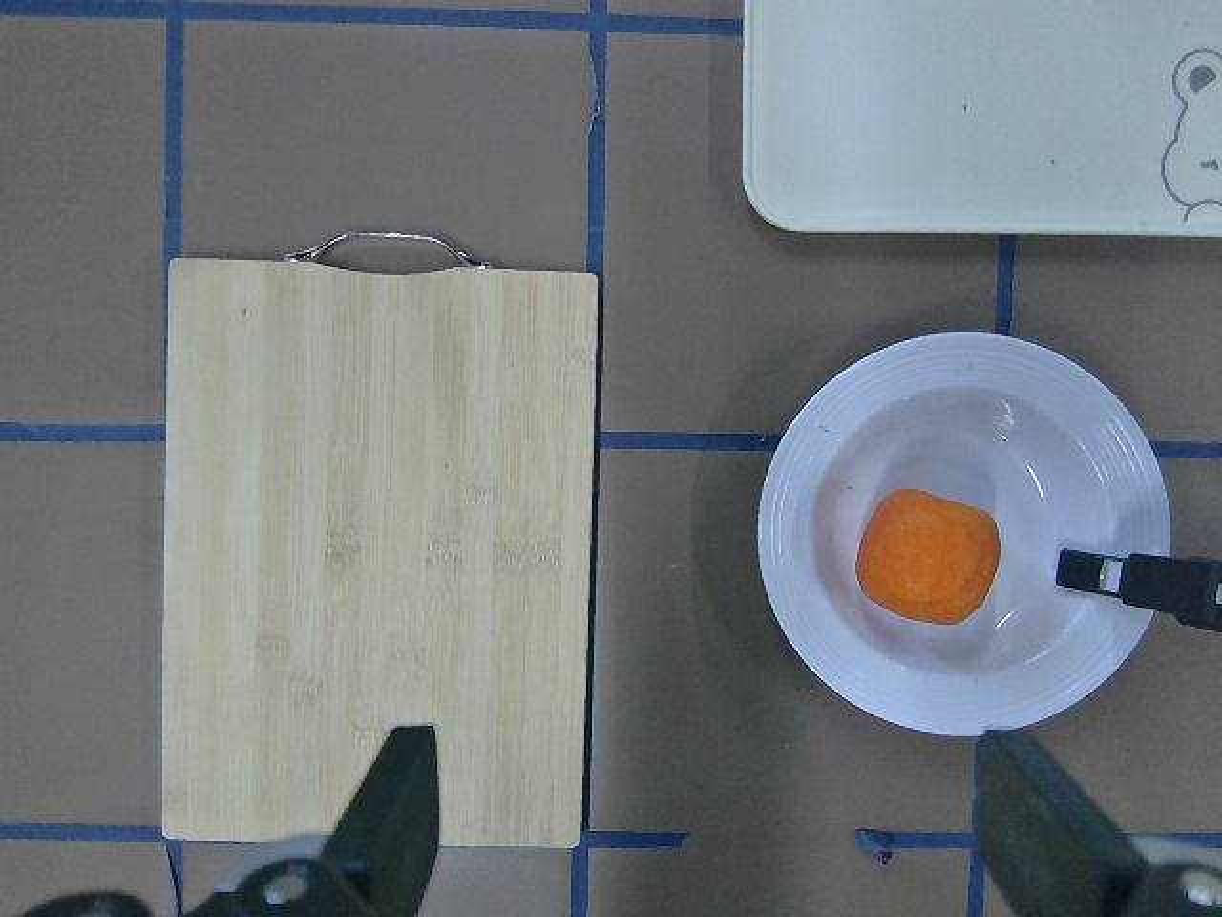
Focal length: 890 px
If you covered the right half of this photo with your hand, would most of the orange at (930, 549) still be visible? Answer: no
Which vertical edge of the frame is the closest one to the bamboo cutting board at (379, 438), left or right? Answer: left
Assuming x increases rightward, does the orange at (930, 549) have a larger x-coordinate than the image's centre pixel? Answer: yes
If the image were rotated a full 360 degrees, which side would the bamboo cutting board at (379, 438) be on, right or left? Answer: left
